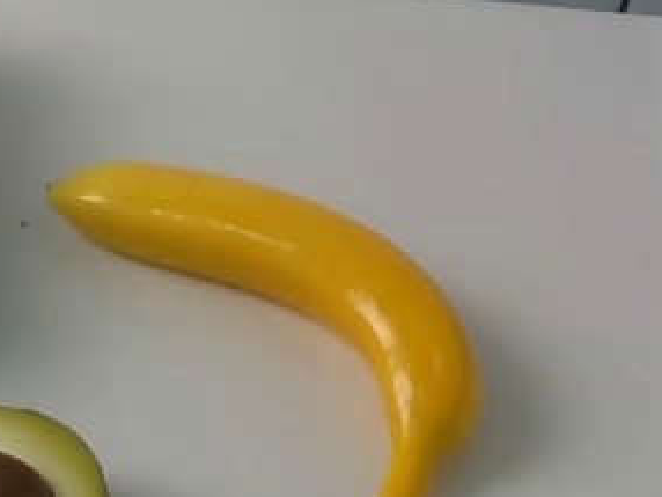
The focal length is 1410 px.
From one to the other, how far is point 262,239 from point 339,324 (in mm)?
42

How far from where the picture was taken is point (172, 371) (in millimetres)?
492

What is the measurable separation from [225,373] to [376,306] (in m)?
0.058

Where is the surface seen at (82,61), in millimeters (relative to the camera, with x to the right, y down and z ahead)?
(-109, -82, 622)

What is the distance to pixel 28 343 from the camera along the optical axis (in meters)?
0.495

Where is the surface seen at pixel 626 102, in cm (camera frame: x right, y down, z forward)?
(12.8, -6.3, 64.0)

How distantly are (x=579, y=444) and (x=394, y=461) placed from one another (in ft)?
0.237

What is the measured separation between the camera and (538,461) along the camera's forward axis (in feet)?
1.584

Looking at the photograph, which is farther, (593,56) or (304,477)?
(593,56)

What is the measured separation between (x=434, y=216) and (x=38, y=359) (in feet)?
0.568

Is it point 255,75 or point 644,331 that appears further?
point 255,75

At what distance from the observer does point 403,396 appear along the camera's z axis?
1.530ft

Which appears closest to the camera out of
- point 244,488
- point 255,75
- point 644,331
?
point 244,488

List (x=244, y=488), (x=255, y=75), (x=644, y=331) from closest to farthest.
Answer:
(x=244, y=488), (x=644, y=331), (x=255, y=75)

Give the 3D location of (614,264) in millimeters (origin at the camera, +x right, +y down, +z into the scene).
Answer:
(109, 7, 561)

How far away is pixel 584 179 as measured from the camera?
23.53 inches

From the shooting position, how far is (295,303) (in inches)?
20.23

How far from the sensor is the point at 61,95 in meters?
0.603

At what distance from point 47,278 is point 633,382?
0.710 ft

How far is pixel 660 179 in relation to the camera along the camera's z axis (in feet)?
1.976

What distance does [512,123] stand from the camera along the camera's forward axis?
2.037 ft

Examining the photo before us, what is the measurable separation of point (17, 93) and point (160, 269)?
0.409 ft
